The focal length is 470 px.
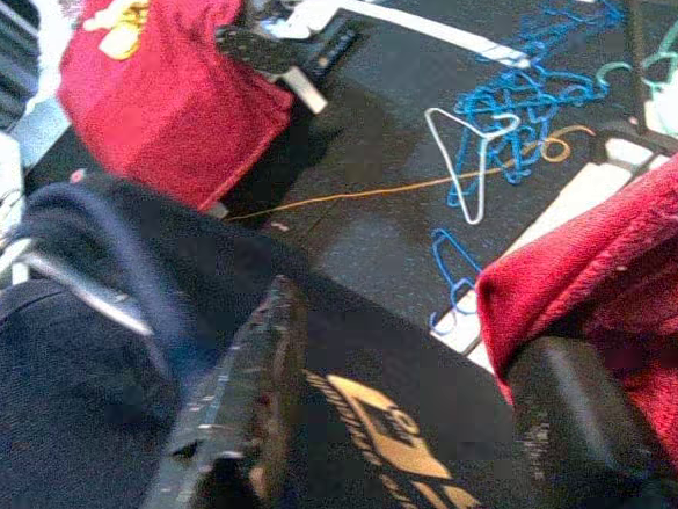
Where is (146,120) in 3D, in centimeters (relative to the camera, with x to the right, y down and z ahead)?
(-41.7, -29.1, 102.4)

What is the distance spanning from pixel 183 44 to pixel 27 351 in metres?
0.955

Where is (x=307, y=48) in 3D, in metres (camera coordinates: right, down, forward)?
(-0.091, -0.601, 1.368)

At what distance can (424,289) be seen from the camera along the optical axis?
0.932 metres

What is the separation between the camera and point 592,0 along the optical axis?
981 mm

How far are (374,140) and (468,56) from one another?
0.297 m

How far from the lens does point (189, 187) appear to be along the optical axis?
3.485 ft

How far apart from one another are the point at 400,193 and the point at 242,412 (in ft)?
3.353

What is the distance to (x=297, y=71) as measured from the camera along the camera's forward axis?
1264 millimetres

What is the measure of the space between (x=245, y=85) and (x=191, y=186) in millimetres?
252

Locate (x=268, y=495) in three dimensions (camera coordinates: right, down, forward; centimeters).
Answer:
(-1.0, 3.3, 6.5)

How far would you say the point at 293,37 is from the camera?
4.556 ft

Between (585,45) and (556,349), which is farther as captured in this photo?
(585,45)

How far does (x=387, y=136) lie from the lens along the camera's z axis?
1.159m

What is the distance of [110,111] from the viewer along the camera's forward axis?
1040 millimetres

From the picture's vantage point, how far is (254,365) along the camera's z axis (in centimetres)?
7.4

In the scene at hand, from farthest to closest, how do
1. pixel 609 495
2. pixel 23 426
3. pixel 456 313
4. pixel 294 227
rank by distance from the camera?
pixel 294 227
pixel 456 313
pixel 23 426
pixel 609 495

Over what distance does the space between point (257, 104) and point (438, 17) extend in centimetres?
55.4

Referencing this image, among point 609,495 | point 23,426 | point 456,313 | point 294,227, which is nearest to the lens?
point 609,495

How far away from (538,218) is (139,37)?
92.8 cm

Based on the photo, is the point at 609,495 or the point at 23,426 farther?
the point at 23,426

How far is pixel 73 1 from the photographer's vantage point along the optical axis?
1.195 m

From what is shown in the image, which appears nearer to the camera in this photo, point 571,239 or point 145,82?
point 571,239
